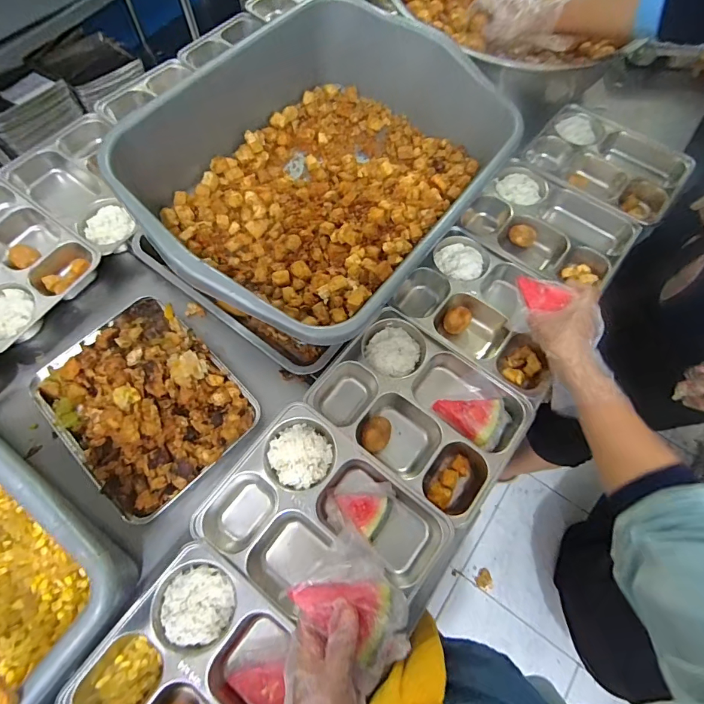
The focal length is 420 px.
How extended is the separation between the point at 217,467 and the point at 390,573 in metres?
0.283

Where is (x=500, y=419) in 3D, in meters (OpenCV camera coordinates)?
(0.222, 0.101, 0.620)

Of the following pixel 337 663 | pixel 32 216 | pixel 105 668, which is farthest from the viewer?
pixel 32 216

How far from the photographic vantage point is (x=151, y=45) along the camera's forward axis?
2.109m

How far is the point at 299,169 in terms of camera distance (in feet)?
2.603

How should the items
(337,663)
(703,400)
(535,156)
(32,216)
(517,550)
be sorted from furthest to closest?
(517,550), (535,156), (32,216), (703,400), (337,663)

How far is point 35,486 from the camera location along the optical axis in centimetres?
43.7

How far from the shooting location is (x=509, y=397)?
2.065 feet

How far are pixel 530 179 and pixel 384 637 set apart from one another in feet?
2.597

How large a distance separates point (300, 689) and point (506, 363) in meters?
0.510

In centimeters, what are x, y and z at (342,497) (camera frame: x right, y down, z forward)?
(-1.4, 19.9, 57.0)

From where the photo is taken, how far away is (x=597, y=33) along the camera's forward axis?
33.61 inches

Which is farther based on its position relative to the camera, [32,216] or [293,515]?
[32,216]

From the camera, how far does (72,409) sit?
2.047ft

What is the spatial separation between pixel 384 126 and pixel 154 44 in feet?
6.551

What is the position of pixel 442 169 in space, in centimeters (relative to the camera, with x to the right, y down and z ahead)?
(16.2, -32.7, 74.7)

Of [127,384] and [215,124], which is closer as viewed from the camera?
[127,384]

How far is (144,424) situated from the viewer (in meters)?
0.564

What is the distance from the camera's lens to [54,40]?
1.515 m

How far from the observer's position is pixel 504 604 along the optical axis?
1305 mm

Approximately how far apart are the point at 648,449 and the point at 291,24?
2.796 feet

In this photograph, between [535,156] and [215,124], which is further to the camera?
[535,156]

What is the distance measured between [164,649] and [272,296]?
1.582 ft
